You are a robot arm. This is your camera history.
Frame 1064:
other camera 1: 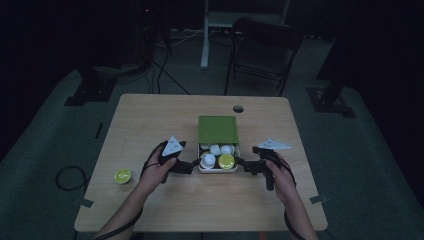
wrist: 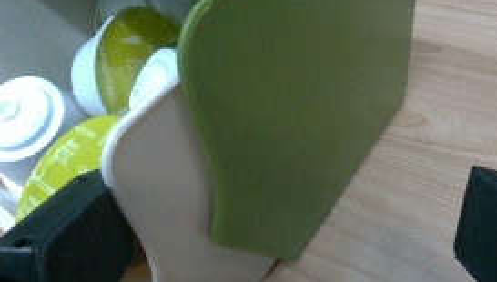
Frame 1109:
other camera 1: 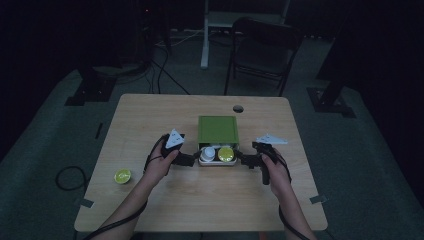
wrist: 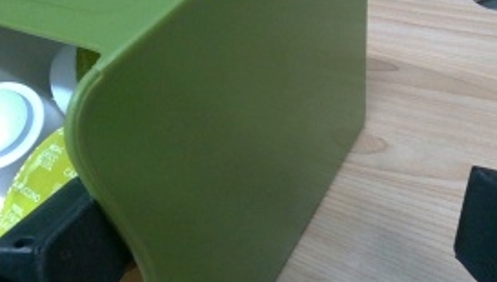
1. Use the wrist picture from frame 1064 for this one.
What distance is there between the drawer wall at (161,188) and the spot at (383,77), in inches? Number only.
5.3
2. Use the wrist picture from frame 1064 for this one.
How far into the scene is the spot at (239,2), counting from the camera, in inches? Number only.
3.6
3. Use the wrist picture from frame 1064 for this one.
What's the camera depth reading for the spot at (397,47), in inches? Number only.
7.3
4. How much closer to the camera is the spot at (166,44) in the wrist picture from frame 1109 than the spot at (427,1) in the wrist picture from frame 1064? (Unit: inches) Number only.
8.5
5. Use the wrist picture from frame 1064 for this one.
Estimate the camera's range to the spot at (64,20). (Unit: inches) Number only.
7.5
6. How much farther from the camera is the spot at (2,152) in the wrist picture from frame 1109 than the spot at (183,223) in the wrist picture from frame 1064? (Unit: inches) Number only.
1.8
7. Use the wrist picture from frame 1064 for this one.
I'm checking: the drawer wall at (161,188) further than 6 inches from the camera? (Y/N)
N
